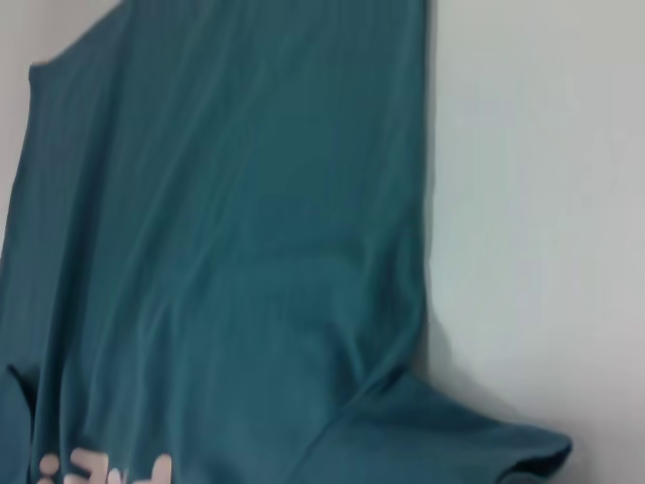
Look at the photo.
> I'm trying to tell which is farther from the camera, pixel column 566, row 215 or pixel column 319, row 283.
Pixel column 319, row 283.
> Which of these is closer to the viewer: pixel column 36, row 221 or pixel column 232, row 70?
Pixel column 232, row 70.
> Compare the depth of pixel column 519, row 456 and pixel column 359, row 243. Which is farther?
Pixel column 359, row 243.
